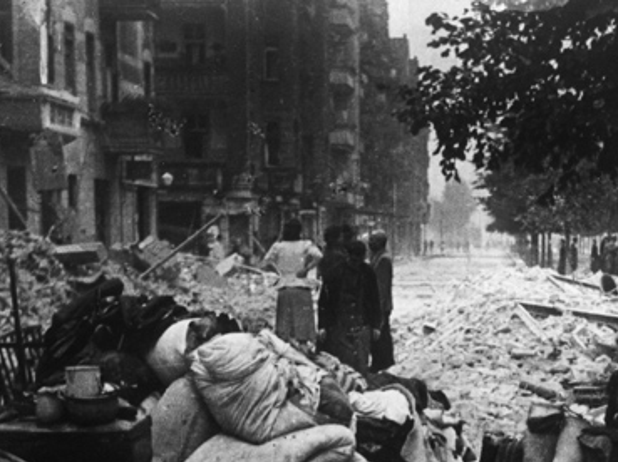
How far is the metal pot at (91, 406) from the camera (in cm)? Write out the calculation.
Endpoints: (65, 412), (119, 407)
Actual size ≈ 30.8 cm
Apparent size = √((119 - 65)² + (412 - 407)²) = 54 px
Focal length ≈ 1240 px
Distance = focal length × actual size / apparent size = 1240 × 30.8 / 54 = 707.3 cm
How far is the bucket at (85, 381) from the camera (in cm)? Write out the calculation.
Endpoints: (64, 381), (101, 381)
Actual size ≈ 21.1 cm
Apparent size = 101 - 64 = 37 px
Distance = focal length × actual size / apparent size = 1240 × 21.1 / 37 = 707.1 cm
